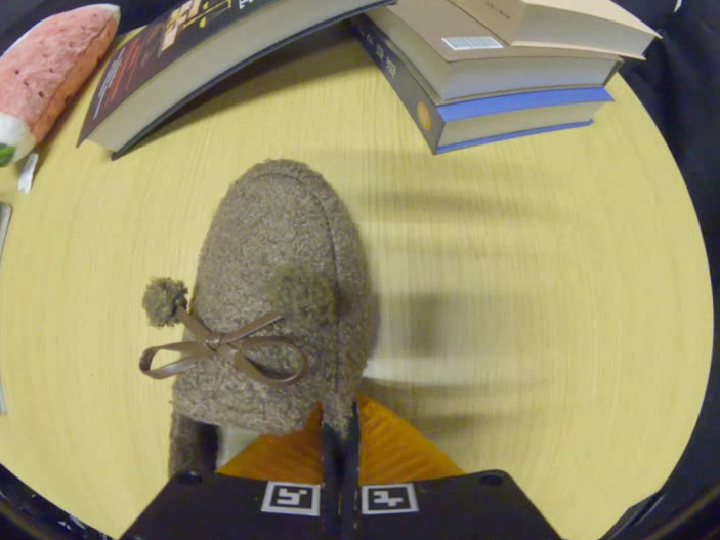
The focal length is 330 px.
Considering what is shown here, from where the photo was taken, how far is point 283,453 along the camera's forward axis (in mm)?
92

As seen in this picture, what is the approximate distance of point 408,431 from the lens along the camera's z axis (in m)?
0.109

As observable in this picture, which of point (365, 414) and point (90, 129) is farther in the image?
point (90, 129)

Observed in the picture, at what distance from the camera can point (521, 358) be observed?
0.164 meters

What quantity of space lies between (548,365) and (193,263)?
22.3 centimetres

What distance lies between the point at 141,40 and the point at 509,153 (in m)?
0.345

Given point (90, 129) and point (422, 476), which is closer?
point (422, 476)

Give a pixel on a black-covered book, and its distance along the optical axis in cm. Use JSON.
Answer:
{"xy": [220, 31], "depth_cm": 13.4}

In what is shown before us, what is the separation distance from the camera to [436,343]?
168 millimetres

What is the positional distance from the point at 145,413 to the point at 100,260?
127 mm

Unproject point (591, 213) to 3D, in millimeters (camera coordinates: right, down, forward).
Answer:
(164, -43, 188)

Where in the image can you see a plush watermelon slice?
(31,82)

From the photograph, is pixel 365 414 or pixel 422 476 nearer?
pixel 422 476

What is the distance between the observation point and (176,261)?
0.183 meters

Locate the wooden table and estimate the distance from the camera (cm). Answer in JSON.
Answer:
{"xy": [528, 287], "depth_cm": 17.5}

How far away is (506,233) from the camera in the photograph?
184 millimetres

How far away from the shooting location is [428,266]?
0.590 ft

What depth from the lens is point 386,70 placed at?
0.200 meters

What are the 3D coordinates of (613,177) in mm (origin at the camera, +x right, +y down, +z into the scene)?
(205, -80, 195)

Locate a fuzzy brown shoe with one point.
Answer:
[283, 287]

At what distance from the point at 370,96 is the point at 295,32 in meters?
0.080

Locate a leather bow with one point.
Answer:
(220,350)
